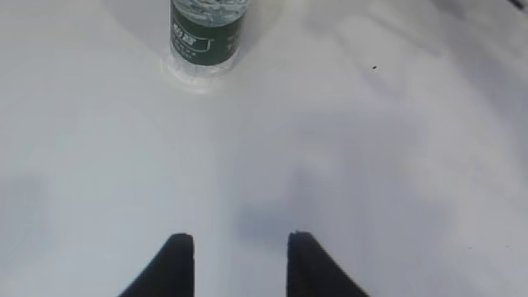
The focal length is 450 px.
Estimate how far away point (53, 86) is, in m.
0.378
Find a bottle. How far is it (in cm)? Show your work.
Position in the image: (212, 5)
Endpoints: (170, 8), (247, 8)
Apparent size = 247 − 170 = 77 px
True size ≈ 5.6 cm
Depth = focal length × true size ÷ apparent size = 450 × 5.6 ÷ 77 = 32.7 cm
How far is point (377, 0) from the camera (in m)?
0.460
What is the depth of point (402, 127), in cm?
41.2
